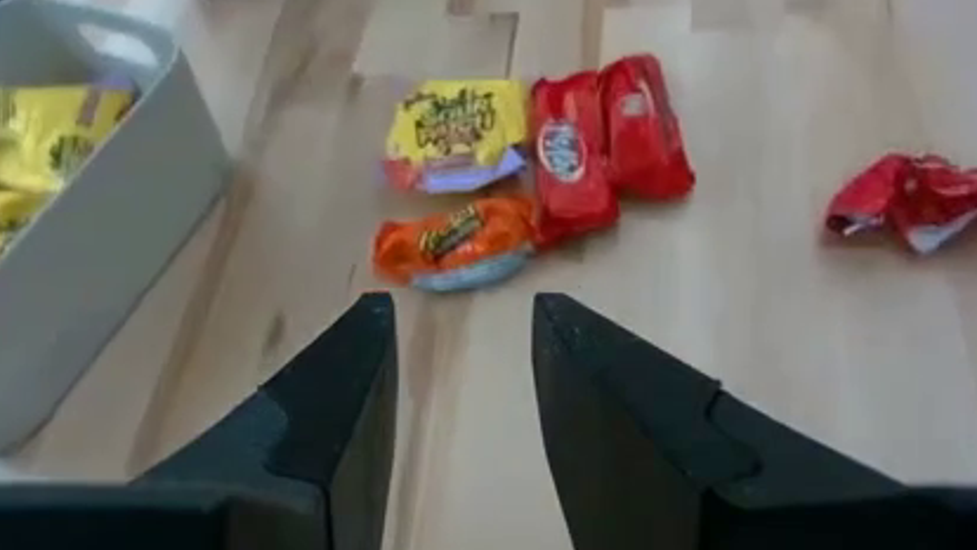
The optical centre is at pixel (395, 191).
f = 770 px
Tell me the x, y and z of the red candy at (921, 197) as seen from the camera, in cm, with x right, y down, z forward.
Answer: (19.4, 0.2, 27.9)
Locate the orange candy wrapper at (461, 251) in 3D relative to the camera. Output x, y, z in cm, where the axes are x right, y down, z forward.
Answer: (2.7, 2.5, 31.5)
Express the location of the yellow packet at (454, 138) relative to the camera as a 3D vector in cm, with the axes being x right, y down, z forward.
Answer: (2.7, -2.5, 35.6)
